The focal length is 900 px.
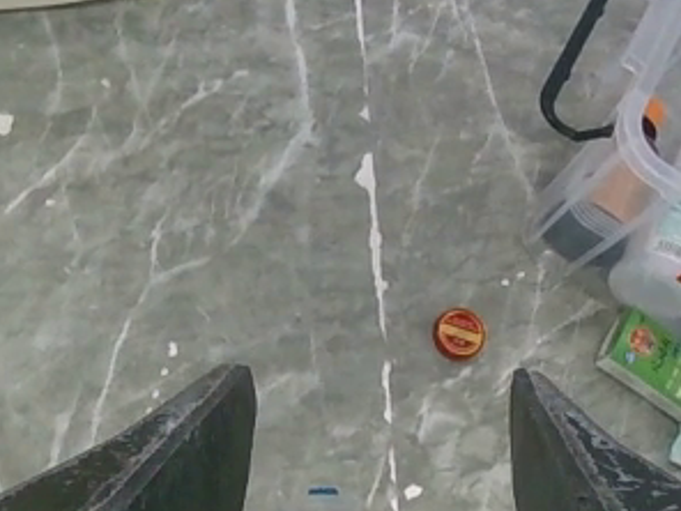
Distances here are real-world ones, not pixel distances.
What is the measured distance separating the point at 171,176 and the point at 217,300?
67 millimetres

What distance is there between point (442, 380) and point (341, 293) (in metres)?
0.066

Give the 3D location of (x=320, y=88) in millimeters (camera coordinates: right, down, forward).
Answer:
(-10, -89, 488)

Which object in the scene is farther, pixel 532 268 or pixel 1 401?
pixel 532 268

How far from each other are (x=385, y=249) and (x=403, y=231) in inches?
0.60

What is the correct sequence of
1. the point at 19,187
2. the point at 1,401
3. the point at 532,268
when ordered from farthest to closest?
the point at 532,268
the point at 19,187
the point at 1,401

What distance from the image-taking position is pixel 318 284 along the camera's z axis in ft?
1.465

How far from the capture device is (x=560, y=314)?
0.471m

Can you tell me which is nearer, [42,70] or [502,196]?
[42,70]

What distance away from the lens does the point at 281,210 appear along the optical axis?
1.496 ft

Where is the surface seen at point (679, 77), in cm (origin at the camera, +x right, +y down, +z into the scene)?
(21.3, -11.2, 55.3)

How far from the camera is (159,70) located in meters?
0.469

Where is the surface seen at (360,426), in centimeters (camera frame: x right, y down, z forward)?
(1.0, 8.1, 42.4)

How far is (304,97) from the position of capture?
0.483m

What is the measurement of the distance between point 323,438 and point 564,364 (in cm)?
13.5

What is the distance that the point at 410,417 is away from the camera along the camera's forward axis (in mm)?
432

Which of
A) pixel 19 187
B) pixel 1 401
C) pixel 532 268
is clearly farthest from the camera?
pixel 532 268

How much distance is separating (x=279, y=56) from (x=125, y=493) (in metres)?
0.416

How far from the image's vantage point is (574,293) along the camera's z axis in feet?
1.567

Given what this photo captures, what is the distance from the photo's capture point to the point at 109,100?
457 millimetres

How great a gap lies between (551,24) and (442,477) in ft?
0.936

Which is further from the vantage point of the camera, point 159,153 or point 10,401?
point 159,153

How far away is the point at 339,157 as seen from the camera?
0.475 meters
